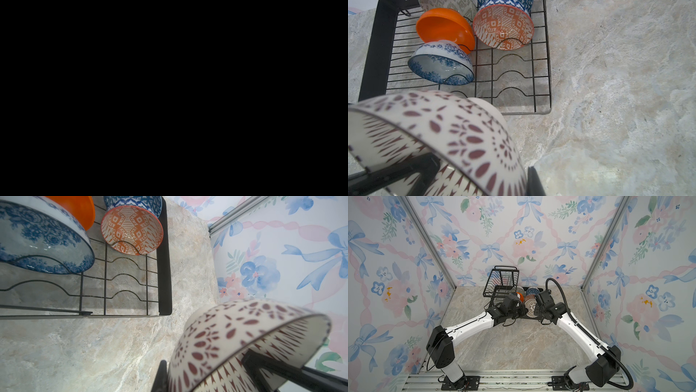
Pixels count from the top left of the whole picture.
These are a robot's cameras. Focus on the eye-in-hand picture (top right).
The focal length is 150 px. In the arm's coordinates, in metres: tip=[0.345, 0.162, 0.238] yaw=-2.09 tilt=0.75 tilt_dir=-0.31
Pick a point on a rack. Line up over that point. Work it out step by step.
Rack: at (370, 52)
Where the gripper would land: (518, 175)
Offset right in the picture ≈ -0.370 m
Offset up in the picture ≈ 0.192 m
Picture right, in the arm's axes = (cos(yaw), sin(yaw)) = (cos(-2.09), sin(-2.09)) = (-0.496, -0.868)
Picture up, in the arm's axes = (-sin(yaw), cos(yaw)) = (0.868, -0.496)
Move = offset right × picture right + offset up × picture up = -0.370 × (-0.496, -0.868) + 0.192 × (0.868, -0.496) = (0.350, 0.226) m
Target = tip + move = (0.345, 0.162) + (0.350, 0.226) = (0.695, 0.388) m
Length of the move = √(0.350² + 0.226²) = 0.417 m
Lined up to begin with (within 0.02 m)? 0.417 ≥ 0.02, so no
